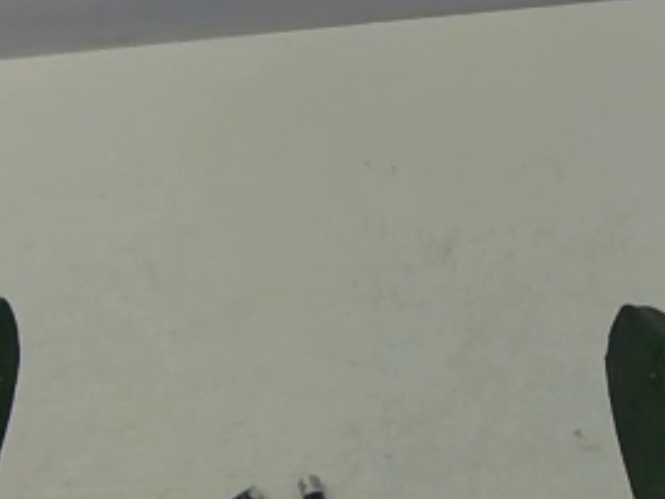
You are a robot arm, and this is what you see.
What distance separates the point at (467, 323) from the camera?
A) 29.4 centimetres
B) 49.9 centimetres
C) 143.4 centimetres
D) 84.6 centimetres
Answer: B
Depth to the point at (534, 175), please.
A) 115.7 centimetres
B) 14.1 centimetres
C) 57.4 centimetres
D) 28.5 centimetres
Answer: C
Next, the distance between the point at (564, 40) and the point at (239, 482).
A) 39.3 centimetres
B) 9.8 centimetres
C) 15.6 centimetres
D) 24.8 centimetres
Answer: A
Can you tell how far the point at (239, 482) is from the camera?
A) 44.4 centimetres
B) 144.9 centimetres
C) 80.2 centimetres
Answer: A
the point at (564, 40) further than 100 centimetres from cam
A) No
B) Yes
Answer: A
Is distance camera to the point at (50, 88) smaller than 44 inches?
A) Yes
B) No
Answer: A
